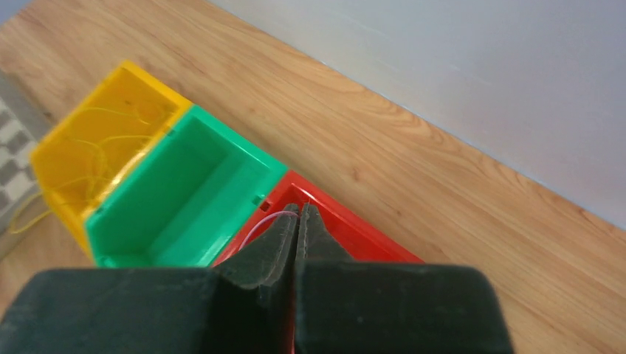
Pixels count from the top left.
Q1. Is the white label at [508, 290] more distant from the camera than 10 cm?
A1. white label not visible

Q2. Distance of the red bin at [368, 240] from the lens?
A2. approximately 21.4 cm

